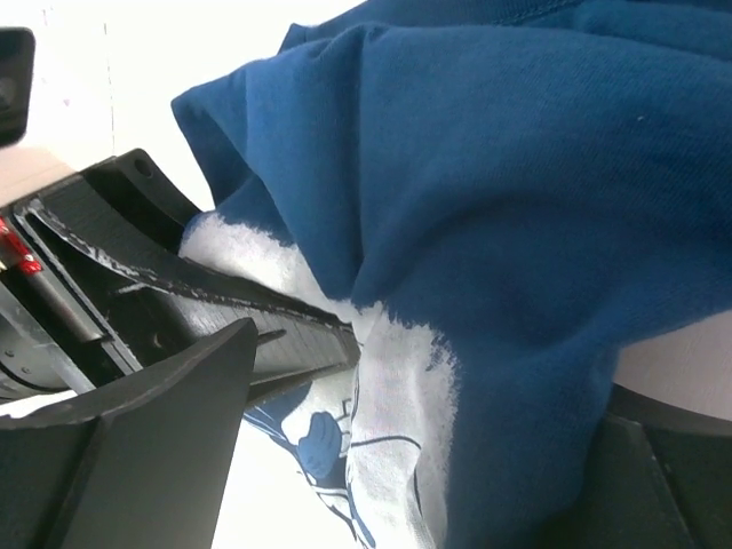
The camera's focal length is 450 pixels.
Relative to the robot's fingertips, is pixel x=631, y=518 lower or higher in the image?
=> In the image, pixel x=631, y=518 appears lower than the robot's fingertips.
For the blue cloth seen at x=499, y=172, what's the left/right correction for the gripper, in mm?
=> Best guess: 34 mm to the right.
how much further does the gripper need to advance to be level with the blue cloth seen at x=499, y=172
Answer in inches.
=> About 0.2 in.
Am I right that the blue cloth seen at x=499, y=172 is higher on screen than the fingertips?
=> Yes.
